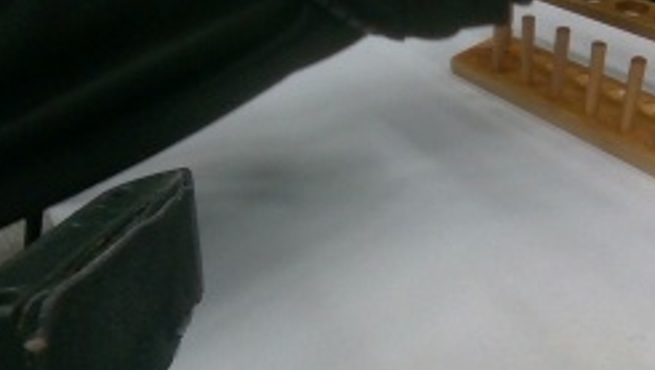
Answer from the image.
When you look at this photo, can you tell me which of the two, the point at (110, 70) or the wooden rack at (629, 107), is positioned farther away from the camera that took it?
The wooden rack at (629, 107)

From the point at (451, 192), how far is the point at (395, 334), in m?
0.114 meters

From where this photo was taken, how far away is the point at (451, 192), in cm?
38.1 centimeters

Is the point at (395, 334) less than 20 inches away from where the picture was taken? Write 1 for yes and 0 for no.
1

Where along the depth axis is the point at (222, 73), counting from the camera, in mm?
275 millimeters

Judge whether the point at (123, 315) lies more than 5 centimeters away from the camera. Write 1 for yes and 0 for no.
1

